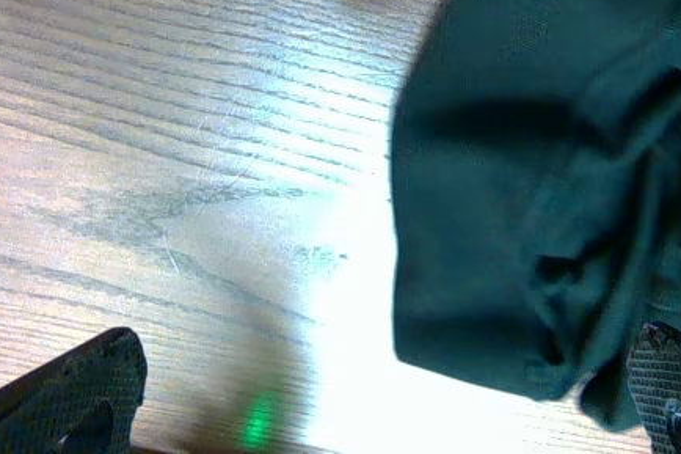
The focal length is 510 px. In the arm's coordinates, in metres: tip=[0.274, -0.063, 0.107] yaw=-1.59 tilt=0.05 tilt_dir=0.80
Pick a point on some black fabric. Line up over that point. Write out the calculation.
Black fabric: pixel (630, 131)
Going straight down, the gripper lands at: (396, 137)
Gap right in the image: about 0.089 m
Gap up in the image: about 0.006 m
Image right, in the arm's axes = (cos(yaw), sin(yaw)) = (cos(-1.59), sin(-1.59)) = (-0.019, -1.000)
Image up, in the arm's axes = (-sin(yaw), cos(yaw)) = (1.000, -0.019)
Move = gap right * image right + gap up * image up = 0.089 * (-0.019, -1.000) + 0.006 * (1.000, -0.019) = (0.004, -0.089) m
Target = tip + move = (0.274, -0.063) + (0.004, -0.089) = (0.278, -0.152) m
Length of the move = sqrt(0.004^2 + (-0.089)^2) = 0.089 m
Lined up already (within 0.02 m)? 0.089 >= 0.02, so no
